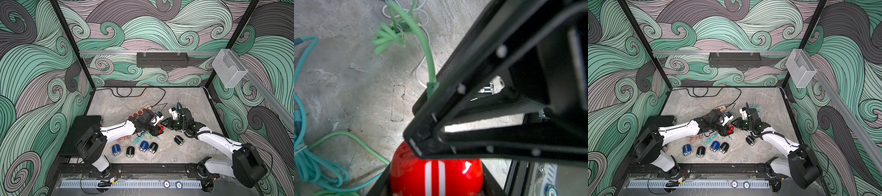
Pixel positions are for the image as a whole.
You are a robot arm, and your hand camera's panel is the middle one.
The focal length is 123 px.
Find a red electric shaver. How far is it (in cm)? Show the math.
Location: (433, 179)
Endpoints: (390, 172), (483, 172)
Size in pixels = 483 - 390 = 93 px
Real size ≈ 5.2 cm
Distance = focal length * real size / size in pixels = 123 * 5.2 / 93 = 6.9 cm
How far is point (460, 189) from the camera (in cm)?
6.4
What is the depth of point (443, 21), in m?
0.267
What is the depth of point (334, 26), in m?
0.184
